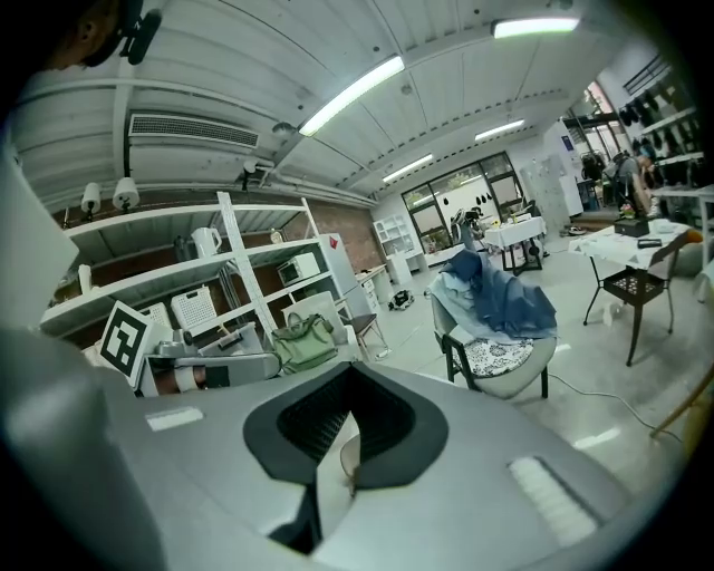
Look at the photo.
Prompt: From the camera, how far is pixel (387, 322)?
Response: 2393 millimeters

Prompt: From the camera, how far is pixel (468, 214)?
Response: 3142 millimeters

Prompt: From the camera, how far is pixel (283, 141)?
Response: 1806 millimeters

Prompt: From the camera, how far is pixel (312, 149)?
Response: 2196 millimeters

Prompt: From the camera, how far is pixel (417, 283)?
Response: 3733 millimeters

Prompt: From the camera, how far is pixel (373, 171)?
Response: 3234 millimeters

